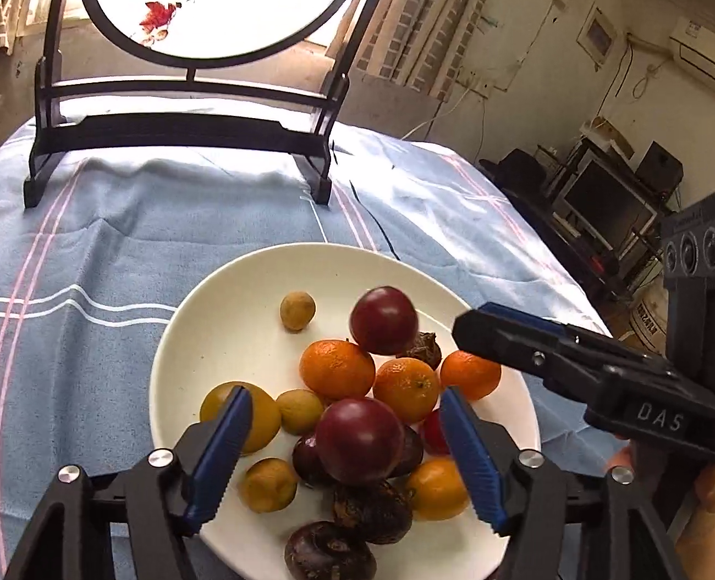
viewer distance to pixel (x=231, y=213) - 31.5 centimeters
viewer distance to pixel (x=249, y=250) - 28.7 centimeters
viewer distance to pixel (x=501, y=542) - 14.3 centimeters
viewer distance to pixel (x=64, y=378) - 13.2 centimeters
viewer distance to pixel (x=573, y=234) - 107.5 centimeters
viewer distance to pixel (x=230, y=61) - 28.4 centimeters
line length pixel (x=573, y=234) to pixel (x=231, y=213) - 121.5 centimeters
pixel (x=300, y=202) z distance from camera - 37.7 centimeters
